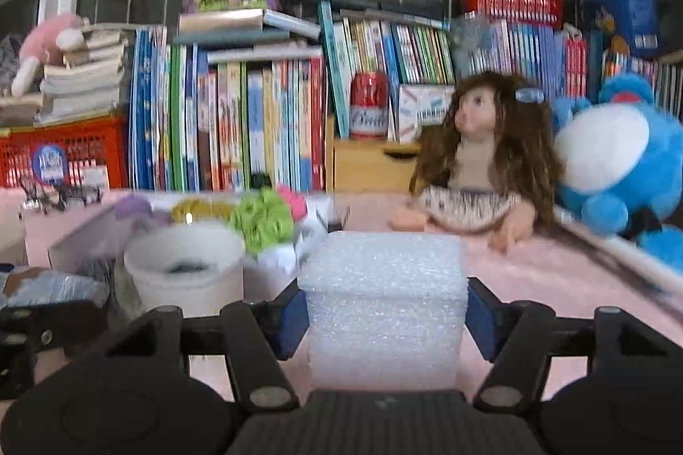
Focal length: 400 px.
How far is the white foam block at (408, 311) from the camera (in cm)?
12.5
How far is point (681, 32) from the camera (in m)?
0.65
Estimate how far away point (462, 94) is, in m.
0.55
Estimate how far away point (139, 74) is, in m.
0.58
